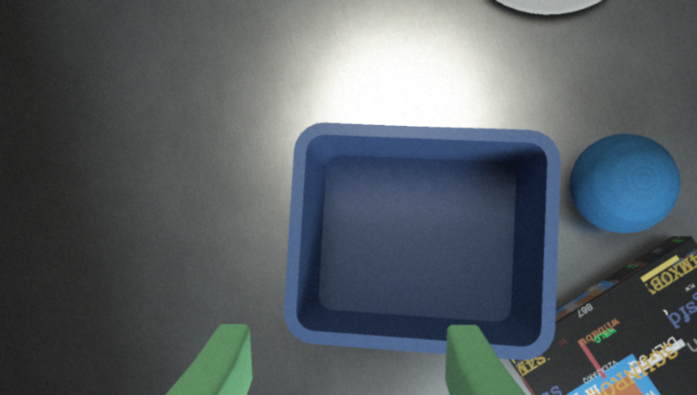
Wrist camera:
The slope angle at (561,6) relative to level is 19°.
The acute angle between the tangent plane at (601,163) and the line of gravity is 42°.
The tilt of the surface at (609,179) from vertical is 54°.
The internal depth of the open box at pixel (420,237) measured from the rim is 8.8 cm.
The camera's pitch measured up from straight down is 7°.
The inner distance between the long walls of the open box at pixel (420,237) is 11.6 cm.
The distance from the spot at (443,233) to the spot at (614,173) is 12.2 cm.
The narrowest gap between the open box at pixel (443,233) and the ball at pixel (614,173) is 2.4 cm.
